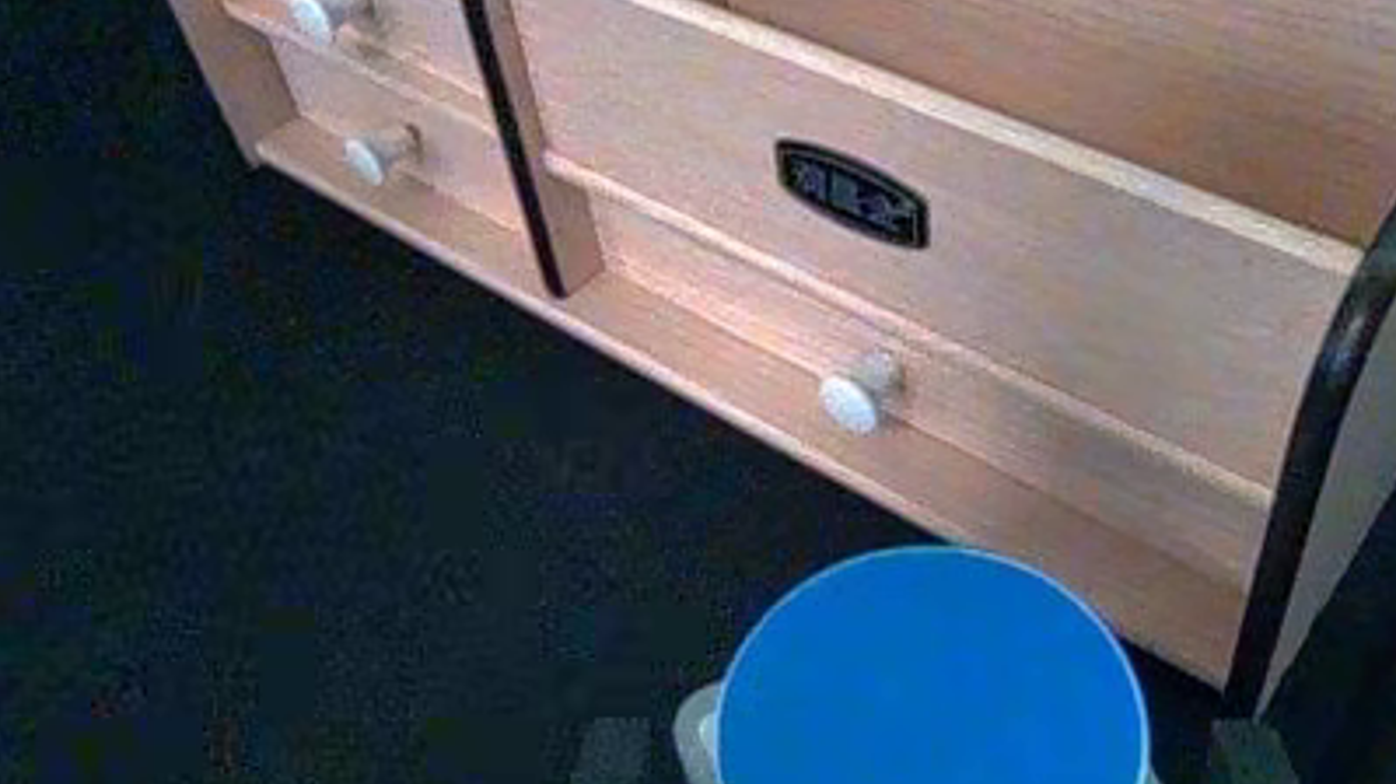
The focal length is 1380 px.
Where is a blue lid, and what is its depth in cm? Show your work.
Location: (932, 719)
Opposite edges: (718, 743), (1145, 743)
Apparent size = 1145 - 718 = 427 px
Real size: about 5.2 cm
Depth = focal length * real size / apparent size = 1380 * 5.2 / 427 = 16.8 cm
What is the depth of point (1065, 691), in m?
0.170
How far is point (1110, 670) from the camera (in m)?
0.174
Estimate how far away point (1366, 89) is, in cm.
22.0
